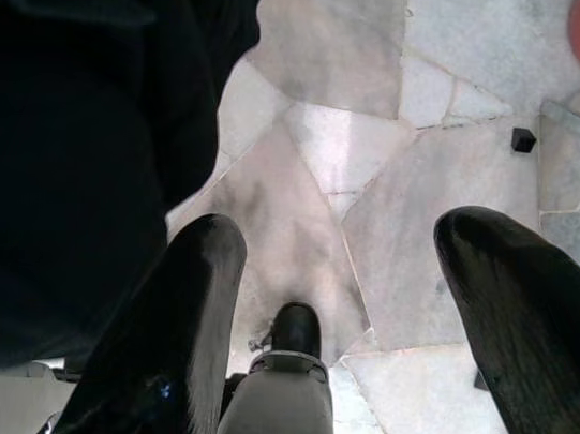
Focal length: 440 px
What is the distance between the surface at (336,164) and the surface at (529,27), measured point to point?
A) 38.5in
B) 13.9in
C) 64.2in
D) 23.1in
B
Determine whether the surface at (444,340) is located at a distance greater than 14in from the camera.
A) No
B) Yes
B
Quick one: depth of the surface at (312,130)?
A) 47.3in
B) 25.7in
B
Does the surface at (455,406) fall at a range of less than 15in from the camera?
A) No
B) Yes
A
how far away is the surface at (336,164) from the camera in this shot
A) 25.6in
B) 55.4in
A
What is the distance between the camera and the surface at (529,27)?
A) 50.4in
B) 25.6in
B
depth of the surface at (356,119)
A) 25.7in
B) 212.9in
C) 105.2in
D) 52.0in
A
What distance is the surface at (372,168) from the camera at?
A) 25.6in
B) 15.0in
A
